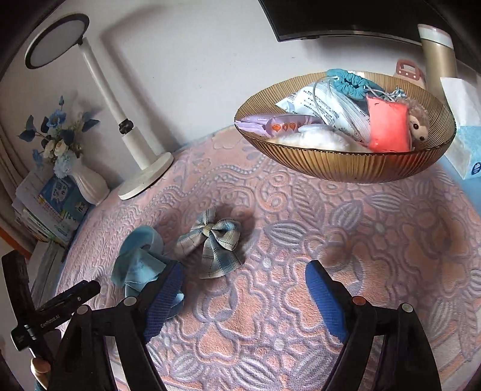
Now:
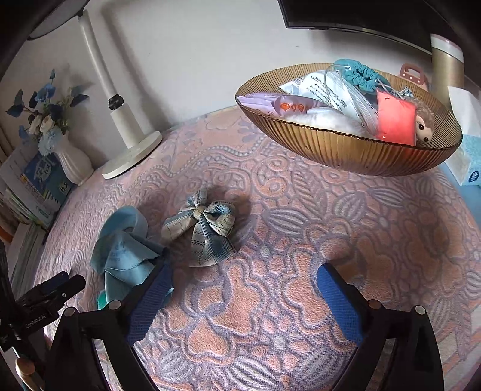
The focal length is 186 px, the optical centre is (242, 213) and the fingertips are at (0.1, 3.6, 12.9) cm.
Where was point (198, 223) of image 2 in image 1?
[207, 239]
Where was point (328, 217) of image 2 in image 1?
[325, 228]
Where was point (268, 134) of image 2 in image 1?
[265, 154]
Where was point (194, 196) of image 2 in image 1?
[204, 215]
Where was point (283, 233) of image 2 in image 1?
[284, 245]
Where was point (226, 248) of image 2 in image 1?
[232, 261]
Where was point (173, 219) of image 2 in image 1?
[186, 236]
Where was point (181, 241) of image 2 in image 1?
[193, 256]
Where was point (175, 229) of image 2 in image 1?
[187, 245]
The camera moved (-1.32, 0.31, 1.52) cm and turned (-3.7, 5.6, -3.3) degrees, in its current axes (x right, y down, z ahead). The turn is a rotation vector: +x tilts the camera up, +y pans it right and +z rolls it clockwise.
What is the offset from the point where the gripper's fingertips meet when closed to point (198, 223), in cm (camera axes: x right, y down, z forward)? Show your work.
Same point in image 1: (207, 239)
Lens distortion: small
Without the rotation = (207, 239) rotated by (3.7, -5.6, 3.3) degrees = (187, 225)
Parallax in x = 187 − 198 = -11 px
Pixels from centre = 187 − 242 = -55 px
Depth = (focal length × move right − pixels from centre × move ahead) ÷ parallax = (186 × (-1.32) − (-55) × 1.52) ÷ (-11) = (-245.52 − (-83.6)) ÷ (-11) = -161.92 ÷ (-11) = 14.7 cm
Right of the camera = (x − centre x) × depth ÷ focal length = (198 − 242) × 14.7 ÷ 186 = -3.5 cm
Down from the camera = (y − centre y) × depth ÷ focal length = (223 − 213) × 14.7 ÷ 186 = 0.8 cm
From the fingertips = (right, down, depth) − fingertips = (-3.5, 0.8, 14.7) − (0.1, 3.6, 12.9) = (-3.6, -2.8, 1.8) cm
Between the fingers? no
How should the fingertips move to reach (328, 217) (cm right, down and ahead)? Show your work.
Same point in image 1: (325, 228)
Lens distortion: small
Without the rotation = (325, 228) rotated by (3.7, -5.6, 3.3) degrees = (303, 220)
Parallax in x = 303 − 328 = -25 px
Pixels from centre = 303 − 242 = 61 px
Depth = (focal length × move right − pixels from centre × move ahead) ÷ parallax = (186 × (-1.32) − 61 × 1.52) ÷ (-25) = (-245.52 − 92.72) ÷ (-25) = -338.24 ÷ (-25) = 13.5 cm
Right of the camera ≈ 6.8 cm
Down from the camera ≈ 0.4 cm
From the fingertips = (right, down, depth) − fingertips = (6.8, 0.4, 13.5) − (0.1, 3.6, 12.9) = (6.7, -3.2, 0.6) cm
Between the fingers? no
